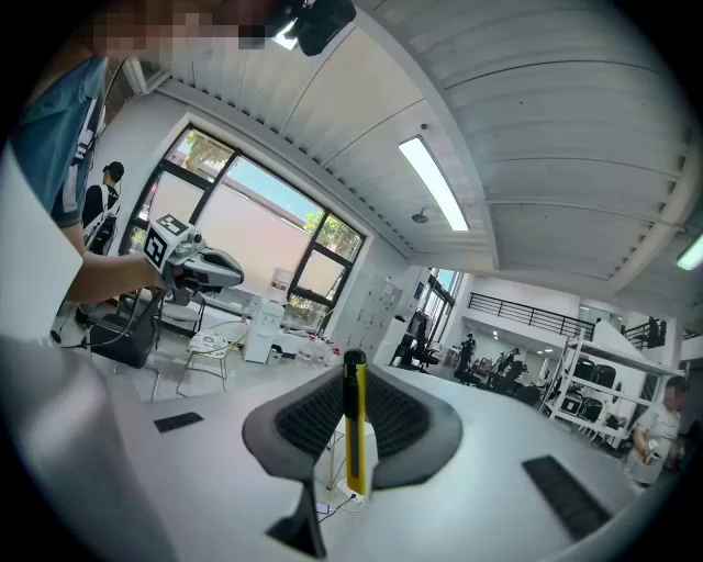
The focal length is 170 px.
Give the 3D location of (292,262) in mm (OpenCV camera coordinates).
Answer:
(-1324, -356, 3558)

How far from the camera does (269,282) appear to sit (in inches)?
131.45

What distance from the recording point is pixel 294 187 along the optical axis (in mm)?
3236

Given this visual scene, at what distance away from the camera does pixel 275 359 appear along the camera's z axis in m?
2.807

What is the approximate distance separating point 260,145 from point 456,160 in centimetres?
325.7

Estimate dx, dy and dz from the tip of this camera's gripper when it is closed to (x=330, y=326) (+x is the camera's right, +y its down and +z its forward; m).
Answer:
(-0.558, 1.154, 3.984)

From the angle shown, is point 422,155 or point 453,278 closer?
point 422,155

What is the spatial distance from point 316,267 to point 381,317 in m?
1.979

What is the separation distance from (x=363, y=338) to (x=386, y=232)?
2.716 meters

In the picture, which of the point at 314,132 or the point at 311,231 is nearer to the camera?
the point at 314,132

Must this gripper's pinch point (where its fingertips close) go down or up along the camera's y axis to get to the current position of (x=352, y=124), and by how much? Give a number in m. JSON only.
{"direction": "up", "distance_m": 2.125}

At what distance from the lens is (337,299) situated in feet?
14.042

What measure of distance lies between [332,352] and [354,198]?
3353 mm

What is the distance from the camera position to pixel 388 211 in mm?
3544

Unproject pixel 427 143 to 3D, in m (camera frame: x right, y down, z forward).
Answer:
(0.934, -1.685, 1.619)

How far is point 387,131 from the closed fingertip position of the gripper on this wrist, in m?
2.541

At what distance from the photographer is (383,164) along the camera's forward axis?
89.71 inches

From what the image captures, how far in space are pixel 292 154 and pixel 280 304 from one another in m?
2.827

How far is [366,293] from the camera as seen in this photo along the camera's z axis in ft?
11.630

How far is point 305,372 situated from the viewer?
10.048 ft

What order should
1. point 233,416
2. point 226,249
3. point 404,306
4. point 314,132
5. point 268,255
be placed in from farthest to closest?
point 404,306 > point 268,255 > point 226,249 > point 314,132 > point 233,416

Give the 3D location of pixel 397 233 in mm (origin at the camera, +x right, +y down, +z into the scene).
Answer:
(1207, -1238, 4331)

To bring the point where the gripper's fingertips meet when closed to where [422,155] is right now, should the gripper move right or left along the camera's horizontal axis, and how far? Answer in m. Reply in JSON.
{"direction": "right", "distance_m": 0.717}

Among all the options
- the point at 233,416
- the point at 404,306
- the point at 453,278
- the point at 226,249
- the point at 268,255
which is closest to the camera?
the point at 233,416

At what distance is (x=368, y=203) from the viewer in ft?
11.742

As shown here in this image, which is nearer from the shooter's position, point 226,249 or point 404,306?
point 226,249

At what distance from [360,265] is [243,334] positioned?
3.005 m
